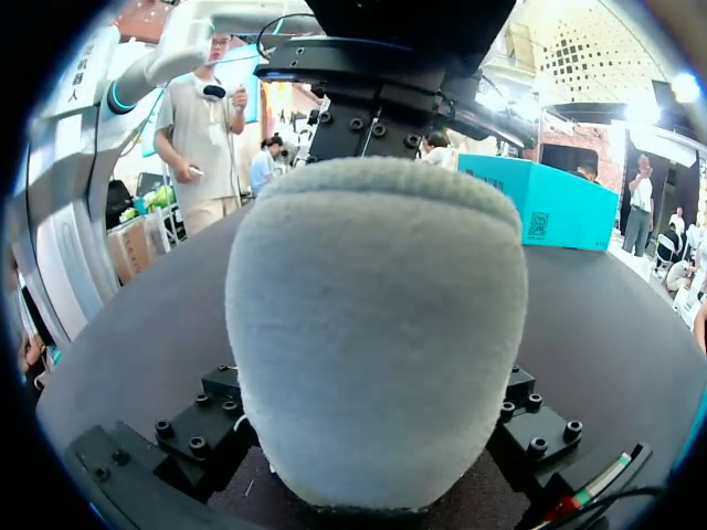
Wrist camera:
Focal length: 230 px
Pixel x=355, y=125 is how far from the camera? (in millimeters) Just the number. 81
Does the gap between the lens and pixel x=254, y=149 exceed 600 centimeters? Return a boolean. False
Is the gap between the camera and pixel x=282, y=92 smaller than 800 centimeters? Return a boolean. True
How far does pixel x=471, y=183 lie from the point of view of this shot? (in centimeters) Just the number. 3.9
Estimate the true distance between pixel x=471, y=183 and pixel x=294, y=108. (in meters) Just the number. 5.301
